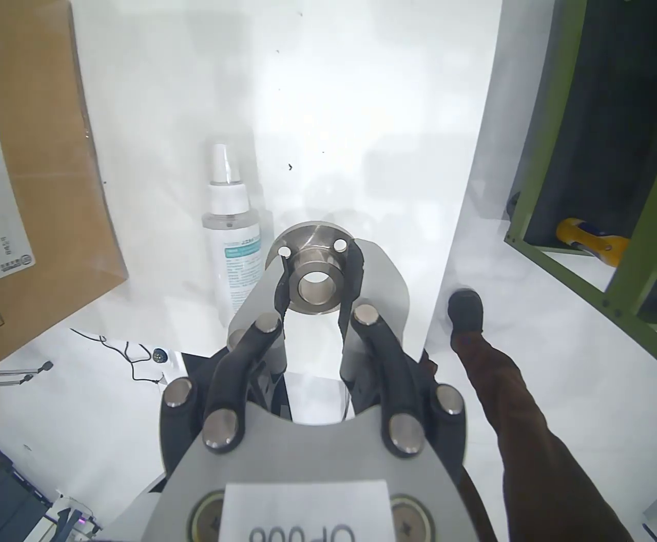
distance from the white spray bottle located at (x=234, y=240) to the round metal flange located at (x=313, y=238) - 7.4 cm.
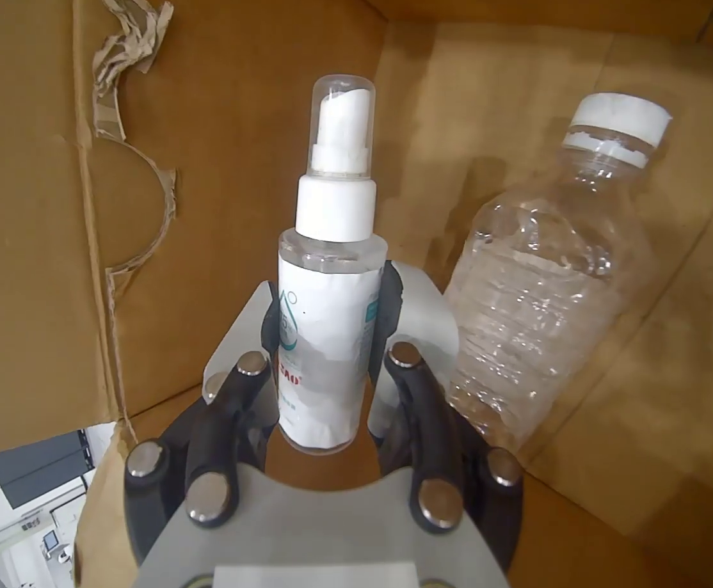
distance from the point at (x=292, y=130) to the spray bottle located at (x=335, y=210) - 9.3 cm.
